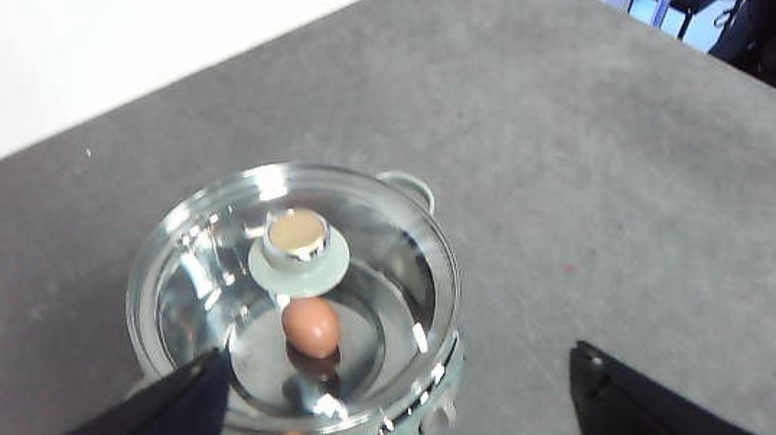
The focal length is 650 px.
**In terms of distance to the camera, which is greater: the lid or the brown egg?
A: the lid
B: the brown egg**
B

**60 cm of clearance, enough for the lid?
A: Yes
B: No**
A

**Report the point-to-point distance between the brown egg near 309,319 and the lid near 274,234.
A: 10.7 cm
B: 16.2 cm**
A

